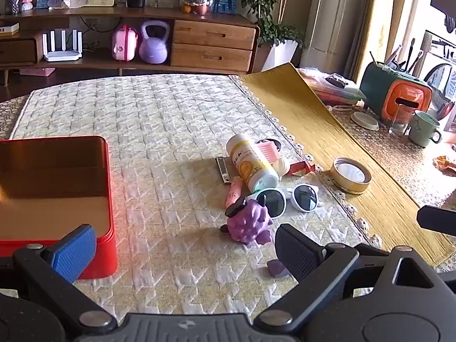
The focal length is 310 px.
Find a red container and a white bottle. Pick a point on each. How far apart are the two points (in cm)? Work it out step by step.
Red container: pixel (23, 192), depth ≈ 38.1 cm
White bottle: pixel (256, 172), depth ≈ 41.1 cm
Gap across the image ≈ 32.0 cm
Depth gap = 41.1 − 38.1 = 3.0 cm
Distance = √(gap across the image² + depth gap²) = √(32.0² + 3.0²) = 32.1 cm
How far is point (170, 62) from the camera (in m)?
1.81
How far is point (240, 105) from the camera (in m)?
0.69
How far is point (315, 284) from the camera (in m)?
0.07
